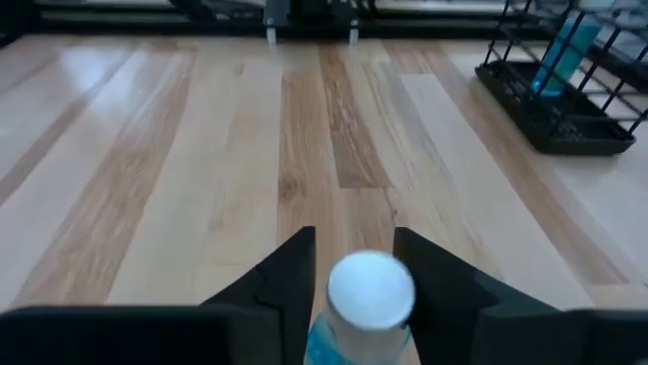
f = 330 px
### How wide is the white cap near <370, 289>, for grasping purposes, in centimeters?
Around 2.2cm

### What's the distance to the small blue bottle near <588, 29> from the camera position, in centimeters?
Around 27.4cm

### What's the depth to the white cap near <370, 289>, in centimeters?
Around 8.0cm

